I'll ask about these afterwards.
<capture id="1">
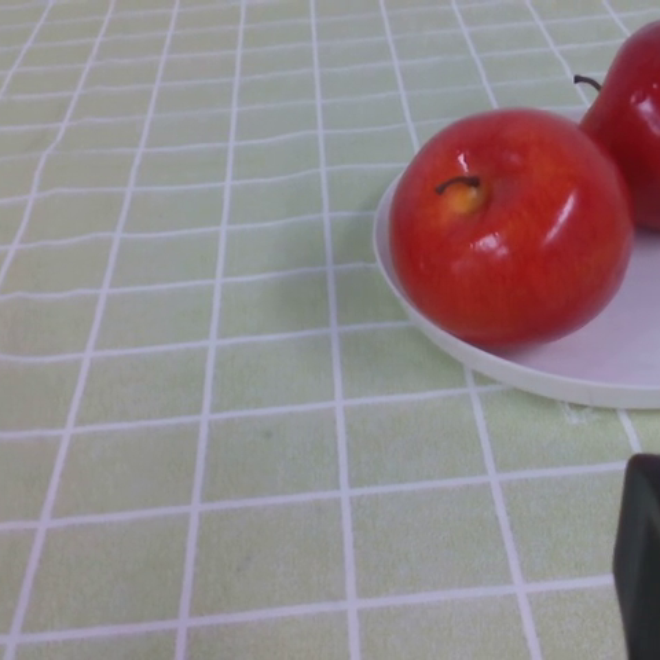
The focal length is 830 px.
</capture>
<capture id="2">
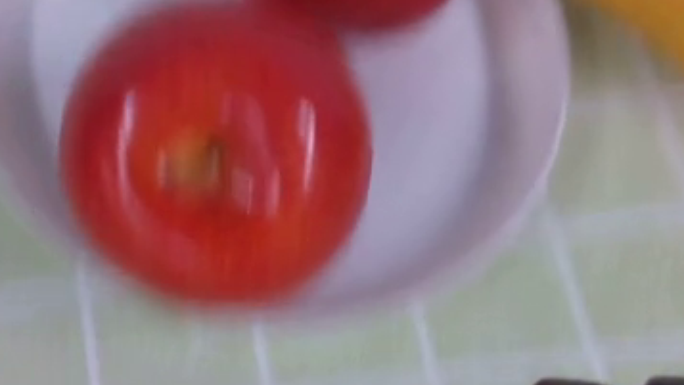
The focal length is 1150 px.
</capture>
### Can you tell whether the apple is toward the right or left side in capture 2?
left

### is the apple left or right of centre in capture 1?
right

